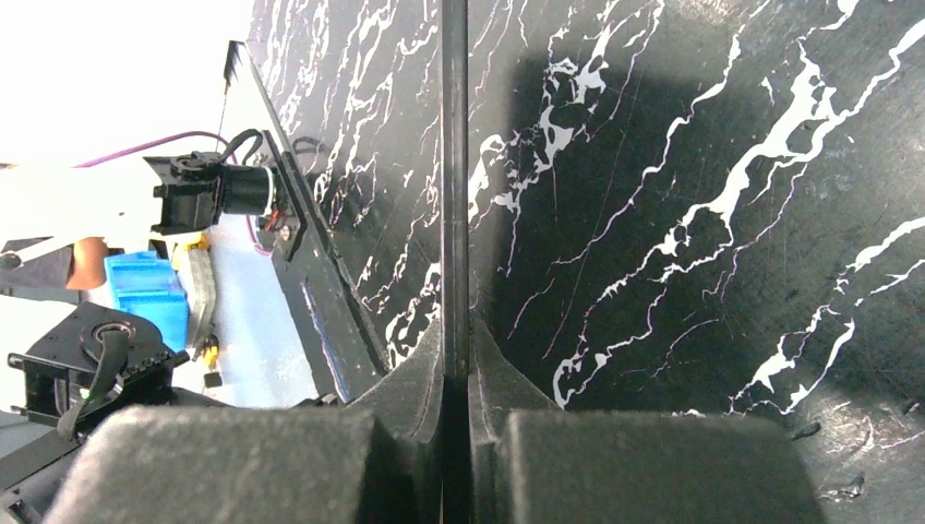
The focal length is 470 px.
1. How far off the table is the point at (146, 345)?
17.5 centimeters
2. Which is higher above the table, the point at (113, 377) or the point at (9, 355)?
the point at (9, 355)
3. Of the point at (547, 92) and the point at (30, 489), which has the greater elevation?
the point at (30, 489)
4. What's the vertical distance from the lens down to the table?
21.3 centimeters
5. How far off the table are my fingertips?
12.3 centimeters
